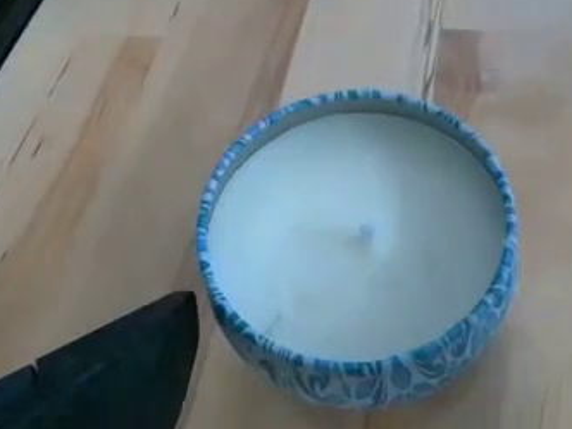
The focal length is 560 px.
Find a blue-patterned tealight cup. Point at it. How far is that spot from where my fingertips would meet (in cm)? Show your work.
Where the fingertips would meet: pixel (412, 311), depth ≈ 10.9 cm
Blue-patterned tealight cup: pixel (341, 379), depth ≈ 9.1 cm
Ahead = object depth - fingertip depth = 9.1 - 10.9 = -1.8 cm
Right of the fingertips ≈ -1.3 cm
Down from the fingertips ≈ 0.8 cm
Total distance = √(ahead² + right² + down²) = √((-1.8)² + (-1.3)² + 0.8²) = 2.4 cm
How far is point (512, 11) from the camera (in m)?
0.179
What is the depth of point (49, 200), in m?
0.154
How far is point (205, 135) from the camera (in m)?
0.162
